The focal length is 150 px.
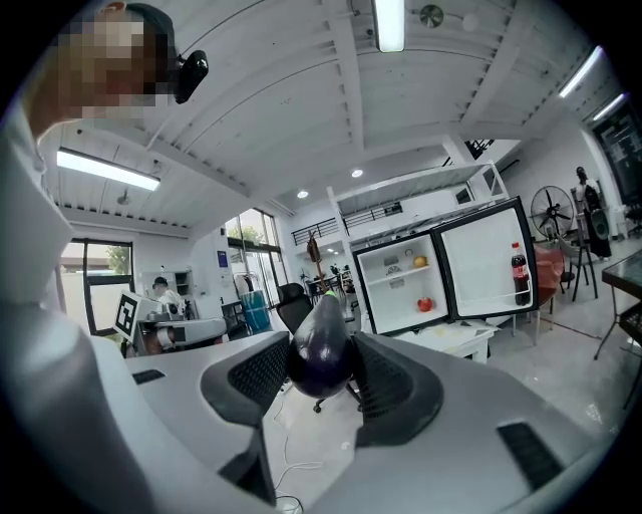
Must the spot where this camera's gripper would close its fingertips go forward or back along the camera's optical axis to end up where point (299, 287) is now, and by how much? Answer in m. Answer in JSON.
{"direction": "forward", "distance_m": 1.459}

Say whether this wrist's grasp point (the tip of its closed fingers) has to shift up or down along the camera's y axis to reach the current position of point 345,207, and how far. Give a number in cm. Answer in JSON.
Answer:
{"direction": "up", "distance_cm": 60.8}

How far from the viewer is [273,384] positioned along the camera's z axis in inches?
3.11

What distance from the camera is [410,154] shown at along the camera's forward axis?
14.271 ft

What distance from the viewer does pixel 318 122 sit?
1.46 meters

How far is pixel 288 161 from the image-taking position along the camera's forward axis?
197.6 centimetres

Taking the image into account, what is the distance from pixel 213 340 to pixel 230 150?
2121 millimetres

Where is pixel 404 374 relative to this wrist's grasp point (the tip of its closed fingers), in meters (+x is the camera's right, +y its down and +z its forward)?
(0.045, 0.002, -0.052)

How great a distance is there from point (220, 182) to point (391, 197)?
2238mm

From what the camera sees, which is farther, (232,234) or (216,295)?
(232,234)

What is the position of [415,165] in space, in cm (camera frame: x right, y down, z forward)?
(335.2, -325.1, 441.7)

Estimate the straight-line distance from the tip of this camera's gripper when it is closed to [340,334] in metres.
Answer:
0.02

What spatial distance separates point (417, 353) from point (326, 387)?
0.198 feet

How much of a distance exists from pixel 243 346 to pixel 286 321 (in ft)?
3.96

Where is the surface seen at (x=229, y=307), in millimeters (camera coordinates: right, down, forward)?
(-2280, 1269, 3289)

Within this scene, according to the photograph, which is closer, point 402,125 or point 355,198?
point 355,198

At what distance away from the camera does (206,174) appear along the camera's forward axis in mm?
1483

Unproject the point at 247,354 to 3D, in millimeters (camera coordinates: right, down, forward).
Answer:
(-39, 52, 67)

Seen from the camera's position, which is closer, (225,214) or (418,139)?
(418,139)

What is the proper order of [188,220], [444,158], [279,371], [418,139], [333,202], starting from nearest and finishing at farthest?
1. [279,371]
2. [333,202]
3. [418,139]
4. [188,220]
5. [444,158]

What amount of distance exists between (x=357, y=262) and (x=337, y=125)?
186.3cm

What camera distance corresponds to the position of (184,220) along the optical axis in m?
2.33

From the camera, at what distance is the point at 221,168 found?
165.3 cm

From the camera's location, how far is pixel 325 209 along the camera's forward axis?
6.95m

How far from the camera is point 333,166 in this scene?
2.01 m

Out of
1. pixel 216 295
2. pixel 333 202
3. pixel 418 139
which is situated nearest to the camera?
pixel 333 202

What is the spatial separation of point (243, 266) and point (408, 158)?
677.9 centimetres
